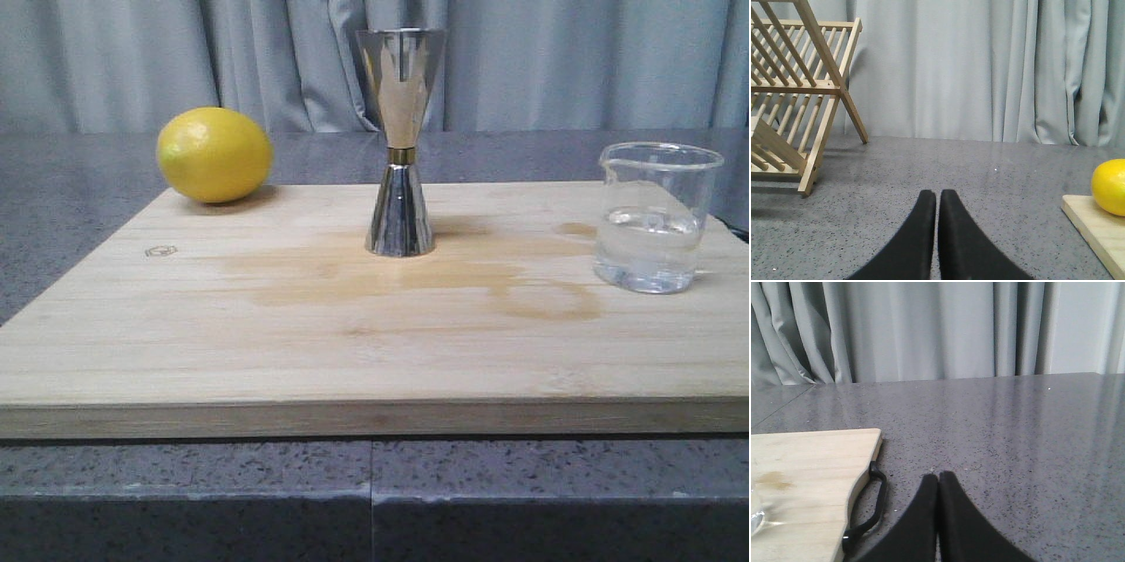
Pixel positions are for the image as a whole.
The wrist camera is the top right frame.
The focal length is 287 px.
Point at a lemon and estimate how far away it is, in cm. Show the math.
Location: (1110, 187)
Opposite edges: (1108, 161), (1108, 212)
Size in pixels = 212 - 161 = 51 px
Real size ≈ 5.7 cm
Depth = focal length · real size / size in pixels = 287 · 5.7 / 51 = 32.1 cm
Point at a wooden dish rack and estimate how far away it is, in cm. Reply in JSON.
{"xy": [794, 94], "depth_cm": 50.5}
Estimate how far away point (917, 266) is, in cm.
6.4
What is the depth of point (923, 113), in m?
0.72
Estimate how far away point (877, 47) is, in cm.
67.5
